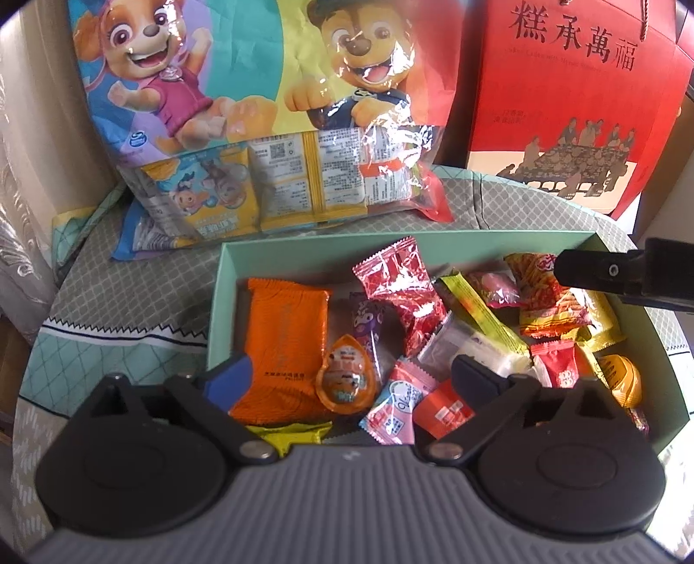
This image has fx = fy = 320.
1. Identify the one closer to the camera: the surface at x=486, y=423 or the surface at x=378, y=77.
surface at x=486, y=423
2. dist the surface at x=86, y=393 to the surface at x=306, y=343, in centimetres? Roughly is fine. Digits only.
20
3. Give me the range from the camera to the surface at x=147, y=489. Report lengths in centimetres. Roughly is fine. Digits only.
4
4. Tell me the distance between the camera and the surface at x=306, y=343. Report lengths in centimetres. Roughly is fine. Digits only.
22
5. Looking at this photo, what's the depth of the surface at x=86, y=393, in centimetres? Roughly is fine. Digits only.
19
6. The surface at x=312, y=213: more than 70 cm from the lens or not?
No
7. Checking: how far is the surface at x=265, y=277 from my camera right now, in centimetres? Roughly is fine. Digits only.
26
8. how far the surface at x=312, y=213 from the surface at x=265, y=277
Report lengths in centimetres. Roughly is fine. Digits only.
9
